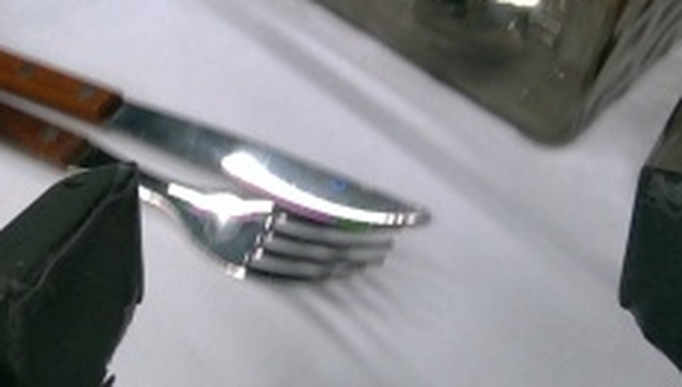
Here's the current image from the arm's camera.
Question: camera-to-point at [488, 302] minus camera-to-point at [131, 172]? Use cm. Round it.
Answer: 8 centimetres

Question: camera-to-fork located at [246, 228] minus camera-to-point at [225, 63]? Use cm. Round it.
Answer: -4 centimetres

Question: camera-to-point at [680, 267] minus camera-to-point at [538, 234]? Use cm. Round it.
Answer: -9 centimetres

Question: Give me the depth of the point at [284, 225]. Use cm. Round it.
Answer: 18 centimetres

